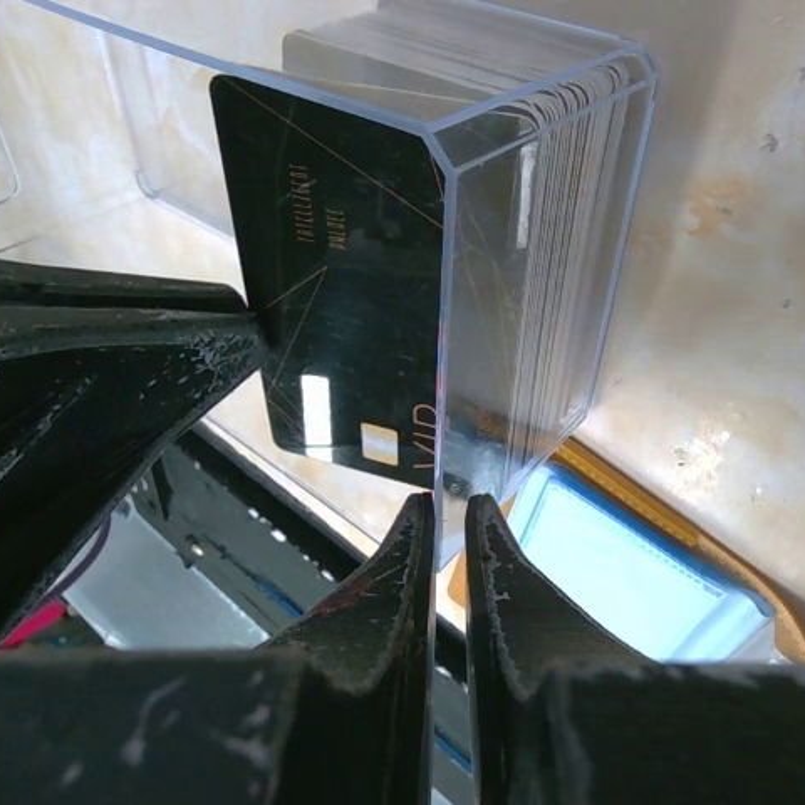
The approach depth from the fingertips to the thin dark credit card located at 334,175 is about 2.4 cm.
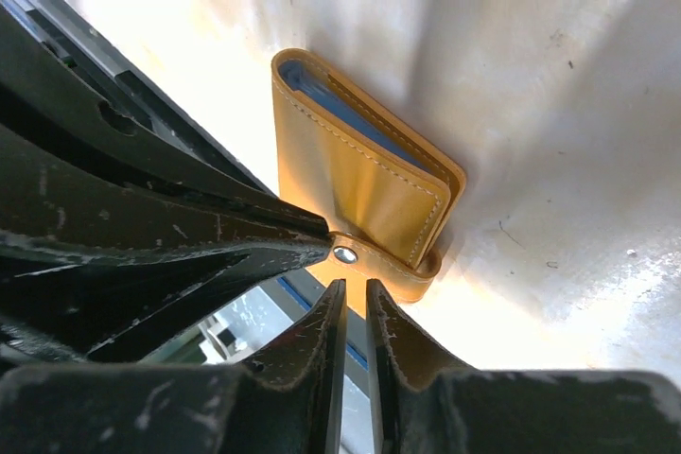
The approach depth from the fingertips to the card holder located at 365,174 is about 1.3 cm.
